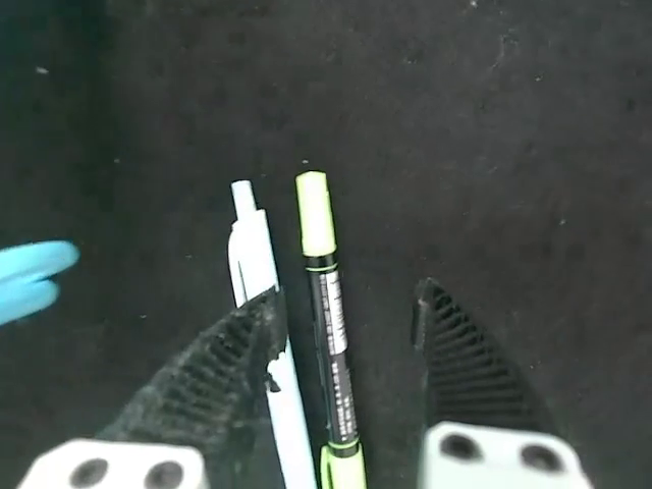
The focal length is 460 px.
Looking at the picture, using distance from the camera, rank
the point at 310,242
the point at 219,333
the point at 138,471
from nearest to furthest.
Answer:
1. the point at 138,471
2. the point at 219,333
3. the point at 310,242

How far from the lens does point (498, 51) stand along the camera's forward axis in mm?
145

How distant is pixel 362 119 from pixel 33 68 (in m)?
0.104

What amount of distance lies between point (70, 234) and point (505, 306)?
0.152 meters

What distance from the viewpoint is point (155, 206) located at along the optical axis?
0.506ft

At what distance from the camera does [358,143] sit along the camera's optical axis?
0.151 m

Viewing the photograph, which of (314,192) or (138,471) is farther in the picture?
(314,192)

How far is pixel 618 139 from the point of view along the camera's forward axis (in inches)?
6.01

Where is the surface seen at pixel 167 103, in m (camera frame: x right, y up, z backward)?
(-0.048, 0.043, -0.147)

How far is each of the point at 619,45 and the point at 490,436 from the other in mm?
133

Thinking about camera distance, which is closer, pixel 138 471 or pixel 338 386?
pixel 138 471

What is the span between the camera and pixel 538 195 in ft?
0.514

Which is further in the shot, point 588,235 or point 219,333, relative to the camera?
point 588,235

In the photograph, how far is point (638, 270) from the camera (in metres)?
0.164

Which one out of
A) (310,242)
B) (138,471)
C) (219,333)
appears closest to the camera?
(138,471)

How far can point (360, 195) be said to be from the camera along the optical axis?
0.155 metres

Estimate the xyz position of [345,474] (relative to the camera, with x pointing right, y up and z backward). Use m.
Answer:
(0.009, -0.085, -0.168)

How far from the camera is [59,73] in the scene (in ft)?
0.472

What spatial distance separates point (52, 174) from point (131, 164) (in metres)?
0.026

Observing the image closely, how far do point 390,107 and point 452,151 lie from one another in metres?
0.025

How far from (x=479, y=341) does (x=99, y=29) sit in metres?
0.140

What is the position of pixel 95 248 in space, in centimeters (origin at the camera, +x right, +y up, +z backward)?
(-7.6, -0.3, -15.7)

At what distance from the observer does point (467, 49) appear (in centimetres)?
14.4
